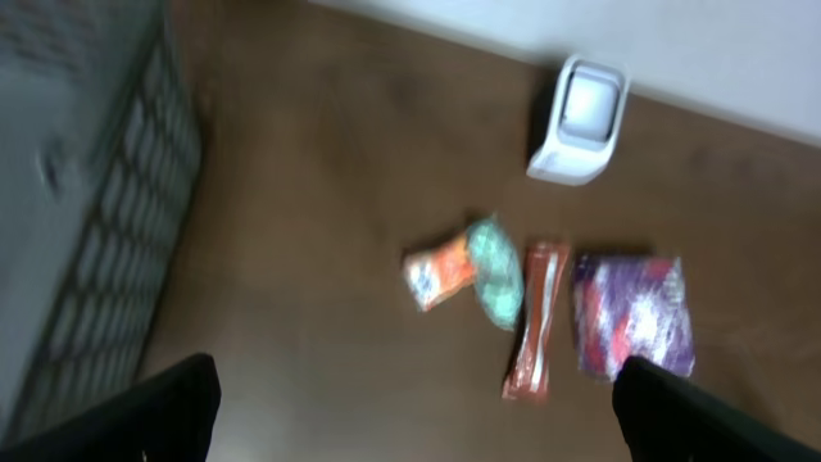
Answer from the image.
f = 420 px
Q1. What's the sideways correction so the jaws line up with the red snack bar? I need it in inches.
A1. Roughly 5.0 inches right for the red snack bar.

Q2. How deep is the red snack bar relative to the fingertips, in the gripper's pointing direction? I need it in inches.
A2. Roughly 10.6 inches.

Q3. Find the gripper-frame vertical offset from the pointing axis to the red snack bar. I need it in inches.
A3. Shift 11.0 inches down to line up.

